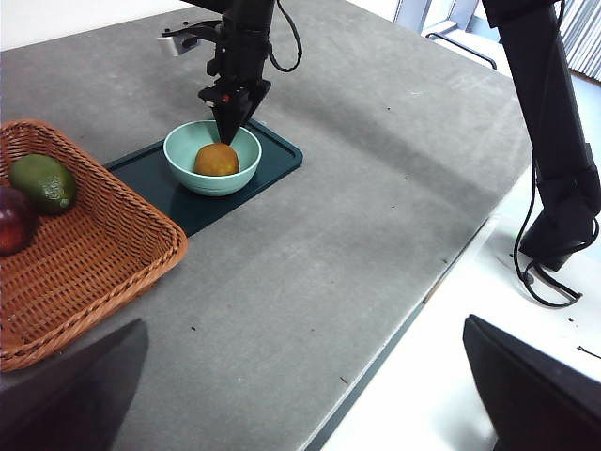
1. Need to know how much deeper the brownish-orange fruit at pixel (216, 159) is than the surface at (368, 377). I need it in cm. No need to be exact.
11
2. What's the difference between how far the surface at (461, 211) is and how far the surface at (171, 224) is from the camera (cm)? No need to be exact.
18
3. how much deeper in the frame is the surface at (81, 83) than the surface at (431, 393)
I need it in cm. No need to be exact.
27
4. Measure how far the brownish-orange fruit at pixel (216, 159) and the surface at (81, 83) are from each other. I need it in cm. No need to be exact.
33
5. Less than 23 centimeters from the camera: is that where the surface at (404, 238) is? Reply YES or NO.
NO
